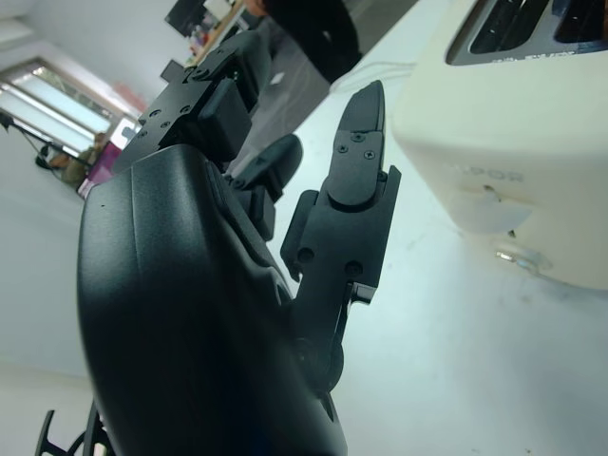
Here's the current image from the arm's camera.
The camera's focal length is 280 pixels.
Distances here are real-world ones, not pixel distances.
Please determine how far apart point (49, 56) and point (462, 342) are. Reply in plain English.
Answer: The segment joining point (49, 56) and point (462, 342) has a length of 4571 mm.
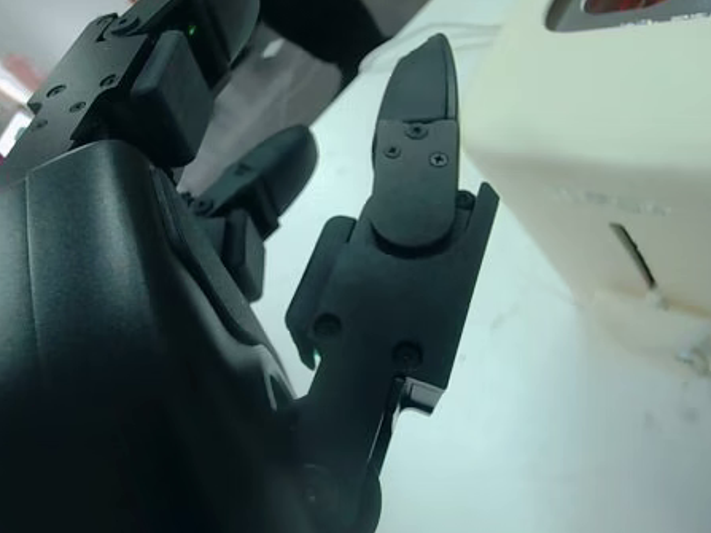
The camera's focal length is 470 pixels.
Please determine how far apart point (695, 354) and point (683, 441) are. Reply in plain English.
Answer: The segment joining point (695, 354) and point (683, 441) has a length of 53 mm.
